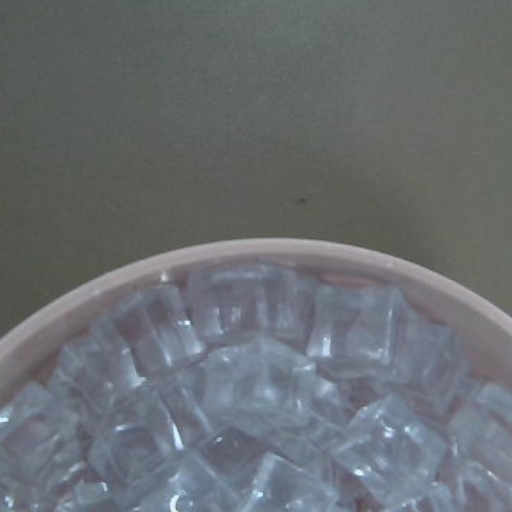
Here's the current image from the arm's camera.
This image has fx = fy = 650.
1. To grasp the ice at (x=388, y=449), what opening width is needed? Give it in centimeters. Use a full sentence.
The estimated width of the ice at (x=388, y=449) is 2.6cm.
2. distance camera the ice at (x=388, y=449)
Give it in centimeters. Use a full sentence.
The distance between the lens and the ice at (x=388, y=449) is 17.3cm.
